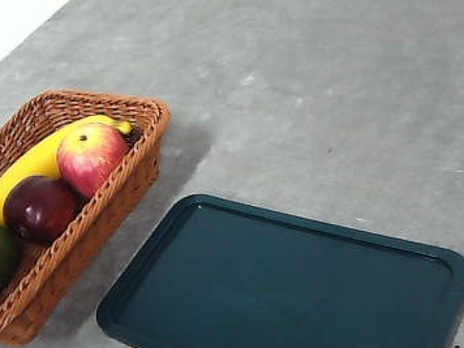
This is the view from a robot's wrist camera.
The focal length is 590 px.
the red apple located at <94, 149> measured width:
6.7 centimetres.
